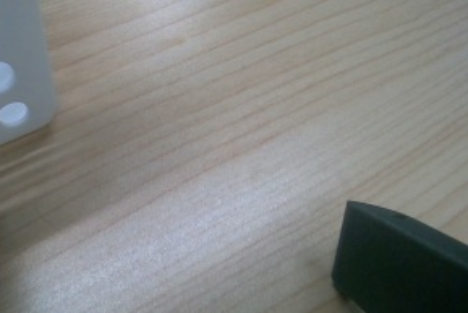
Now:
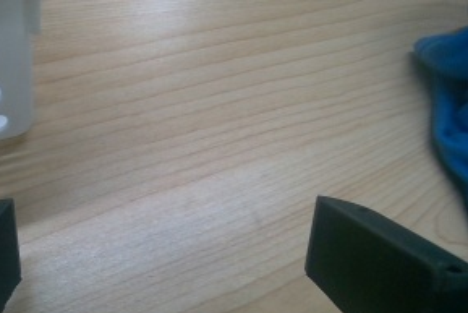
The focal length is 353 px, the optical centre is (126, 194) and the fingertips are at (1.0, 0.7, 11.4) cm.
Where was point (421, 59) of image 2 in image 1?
out of view
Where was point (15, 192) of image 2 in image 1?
[49, 191]
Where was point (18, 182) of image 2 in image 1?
[51, 180]
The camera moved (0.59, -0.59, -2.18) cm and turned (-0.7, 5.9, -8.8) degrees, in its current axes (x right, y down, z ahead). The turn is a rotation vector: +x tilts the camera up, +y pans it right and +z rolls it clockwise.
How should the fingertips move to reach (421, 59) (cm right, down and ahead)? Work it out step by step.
Same point in image 1: out of view, so can't triangulate
Depth ~ 18.5 cm
Right of the camera ~ 15.6 cm
Down from the camera ~ -7.2 cm
From the fingertips = (right, down, depth) - fingertips = (15.6, -7.2, 18.5) - (1.0, 0.7, 11.4) = (14.6, -7.9, 7.1) cm
Between the fingers? no
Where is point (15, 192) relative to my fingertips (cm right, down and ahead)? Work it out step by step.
Same point in image 1: (49, 191)
Lens distortion: small
Corrected for the turn = (49, 191) rotated by (0.7, -5.9, 8.8) degrees = (12, 172)
Parallax in y = 172 - 192 = -20 px
Pixels from centre = 172 - 194 = -22 px
Depth = (focal length * move down - pixels from centre * move ahead) / parallax = (353 * (-0.59) - (-22) * (-2.18)) / (-20) = (-208.27 - 47.96) / (-20) = -256.23 / (-20) = 12.8 cm
Right of the camera = (x - centre x) * depth / focal length = (15 - 126) * 12.8 / 353 = -4.0 cm
Down from the camera = (y - centre y) * depth / focal length = (192 - 194) * 12.8 / 353 = -0.1 cm
From the fingertips = (right, down, depth) - fingertips = (-4.0, -0.1, 12.8) - (1.0, 0.7, 11.4) = (-5.0, -0.8, 1.4) cm
Between the fingers? no
